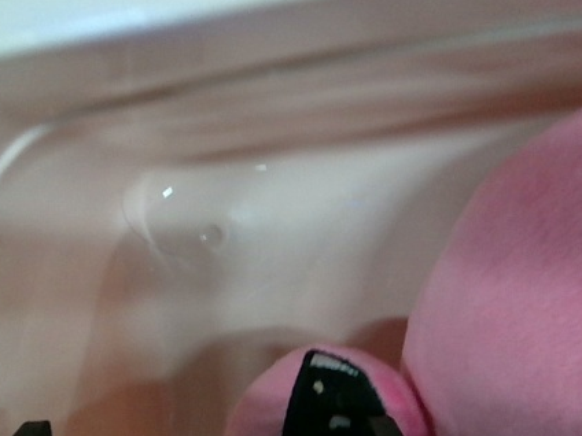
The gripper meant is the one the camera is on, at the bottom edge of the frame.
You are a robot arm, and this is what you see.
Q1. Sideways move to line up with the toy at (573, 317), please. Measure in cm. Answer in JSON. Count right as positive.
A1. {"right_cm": 9.1}

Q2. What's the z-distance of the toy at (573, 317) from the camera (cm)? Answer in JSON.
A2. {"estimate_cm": 13.0}

